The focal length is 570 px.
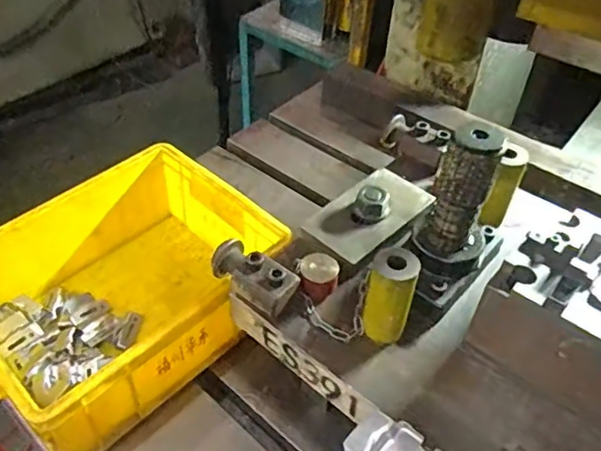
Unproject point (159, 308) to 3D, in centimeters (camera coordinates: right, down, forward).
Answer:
(-18.6, 10.9, 73.3)

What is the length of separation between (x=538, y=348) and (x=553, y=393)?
0.04 m

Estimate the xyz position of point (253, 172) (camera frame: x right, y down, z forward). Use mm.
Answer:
(-82, -89, 951)

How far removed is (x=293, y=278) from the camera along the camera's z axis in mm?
569

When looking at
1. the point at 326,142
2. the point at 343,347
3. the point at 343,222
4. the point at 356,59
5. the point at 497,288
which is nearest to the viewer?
the point at 497,288

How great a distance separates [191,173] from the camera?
763 millimetres

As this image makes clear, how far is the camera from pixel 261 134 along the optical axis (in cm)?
102.0

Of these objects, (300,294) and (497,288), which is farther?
(300,294)

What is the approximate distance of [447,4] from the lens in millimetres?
326

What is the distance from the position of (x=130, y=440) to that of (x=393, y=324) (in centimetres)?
31.3

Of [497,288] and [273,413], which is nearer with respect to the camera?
[497,288]

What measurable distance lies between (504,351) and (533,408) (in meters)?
0.05

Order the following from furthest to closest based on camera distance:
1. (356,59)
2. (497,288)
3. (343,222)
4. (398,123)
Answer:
(356,59) → (398,123) → (343,222) → (497,288)

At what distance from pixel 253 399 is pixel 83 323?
230mm

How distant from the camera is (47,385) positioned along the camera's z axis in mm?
611

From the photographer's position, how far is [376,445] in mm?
441

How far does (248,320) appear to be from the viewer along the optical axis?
597 millimetres

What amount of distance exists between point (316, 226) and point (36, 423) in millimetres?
343

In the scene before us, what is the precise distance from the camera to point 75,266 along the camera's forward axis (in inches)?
29.69

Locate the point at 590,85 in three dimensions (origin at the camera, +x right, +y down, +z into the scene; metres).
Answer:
(0.662, -0.324, 1.371)

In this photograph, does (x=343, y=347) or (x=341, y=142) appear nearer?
(x=343, y=347)

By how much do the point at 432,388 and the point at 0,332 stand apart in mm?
496

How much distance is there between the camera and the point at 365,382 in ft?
1.73
